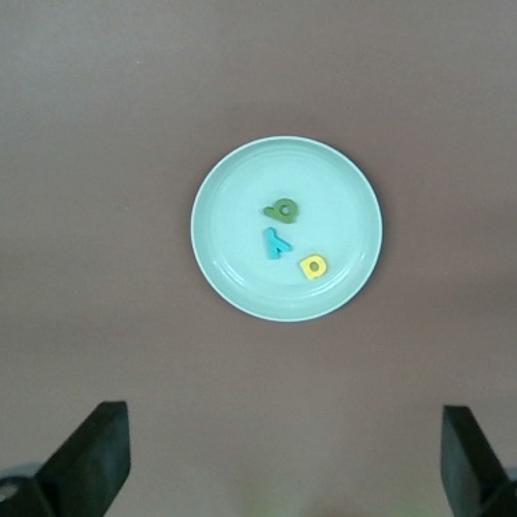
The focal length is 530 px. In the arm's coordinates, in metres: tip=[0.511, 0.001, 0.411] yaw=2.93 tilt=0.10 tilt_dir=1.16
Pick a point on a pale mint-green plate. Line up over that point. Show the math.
Pale mint-green plate: pixel (336, 227)
Where the gripper would land: (318, 199)
Gap right in the image ≈ 0.019 m
Gap up in the image ≈ -0.031 m
Image right, in the arm's axes = (cos(yaw), sin(yaw)) = (cos(2.93), sin(2.93)) = (-0.978, 0.210)
Image up, in the arm's axes = (-sin(yaw), cos(yaw)) = (-0.210, -0.978)
Move = gap right · image right + gap up · image up = 0.019 · (-0.978, 0.210) + (-0.031) · (-0.210, -0.978) = (-0.012, 0.034) m
New position = tip + move = (0.511, 0.001) + (-0.012, 0.034) = (0.499, 0.035) m
Distance to move = √((-0.012)² + 0.034²) = 0.036 m
Lined up before the move (within 0.02 m)? 0.036 ≥ 0.02, so no
